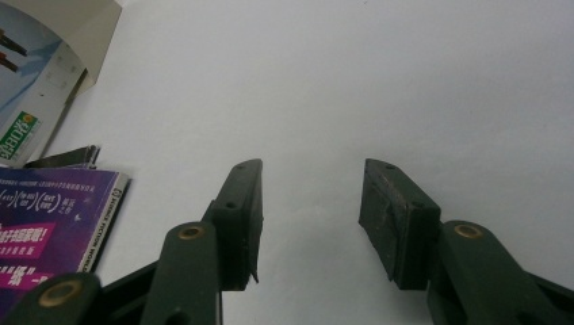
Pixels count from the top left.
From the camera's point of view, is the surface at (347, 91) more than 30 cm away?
nope
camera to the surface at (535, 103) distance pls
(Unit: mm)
Looks like 101 mm.
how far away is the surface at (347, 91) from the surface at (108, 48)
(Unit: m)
Looks like 0.319 m.
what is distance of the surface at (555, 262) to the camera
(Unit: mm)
83 mm from the camera.
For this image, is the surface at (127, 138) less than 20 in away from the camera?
yep
